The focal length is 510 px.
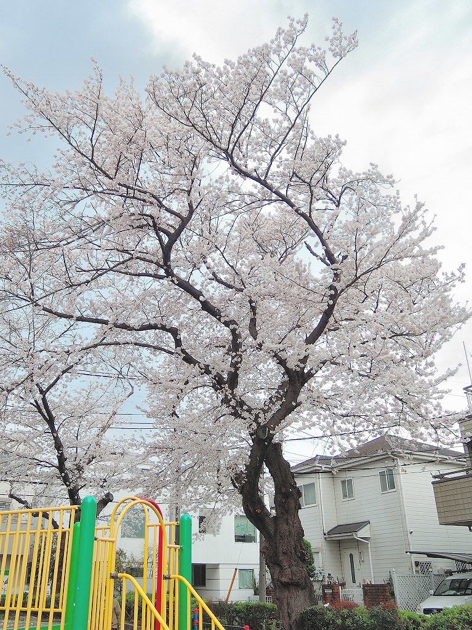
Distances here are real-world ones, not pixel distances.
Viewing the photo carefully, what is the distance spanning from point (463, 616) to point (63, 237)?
29.4 feet

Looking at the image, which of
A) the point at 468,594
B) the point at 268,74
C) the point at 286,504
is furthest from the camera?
the point at 468,594

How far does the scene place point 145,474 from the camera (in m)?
14.0

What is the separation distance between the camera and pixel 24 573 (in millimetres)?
5922

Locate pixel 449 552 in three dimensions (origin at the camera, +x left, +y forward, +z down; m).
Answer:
(-8.18, 19.66, 9.11)

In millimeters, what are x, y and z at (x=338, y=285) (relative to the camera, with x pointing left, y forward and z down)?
(-1669, 8383, -478)

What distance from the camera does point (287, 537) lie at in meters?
9.44

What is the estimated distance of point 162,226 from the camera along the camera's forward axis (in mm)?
9102

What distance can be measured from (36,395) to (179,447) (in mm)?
3273

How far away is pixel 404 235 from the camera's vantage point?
864 centimetres

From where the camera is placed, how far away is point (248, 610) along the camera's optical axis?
589 inches

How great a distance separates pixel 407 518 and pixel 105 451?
12.4 meters

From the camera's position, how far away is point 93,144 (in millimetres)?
8234

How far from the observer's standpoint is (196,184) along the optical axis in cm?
894

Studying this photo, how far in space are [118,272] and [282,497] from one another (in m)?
5.31

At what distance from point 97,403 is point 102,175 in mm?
7608

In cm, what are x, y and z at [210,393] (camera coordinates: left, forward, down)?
(62, 1226, 187)

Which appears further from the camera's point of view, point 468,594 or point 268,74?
point 468,594

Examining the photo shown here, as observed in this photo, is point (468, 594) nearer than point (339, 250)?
No

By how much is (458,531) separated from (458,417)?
13254mm

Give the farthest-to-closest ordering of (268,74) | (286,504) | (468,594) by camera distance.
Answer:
(468,594)
(286,504)
(268,74)

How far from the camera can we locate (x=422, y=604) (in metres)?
13.8

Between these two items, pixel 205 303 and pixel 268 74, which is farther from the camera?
pixel 205 303
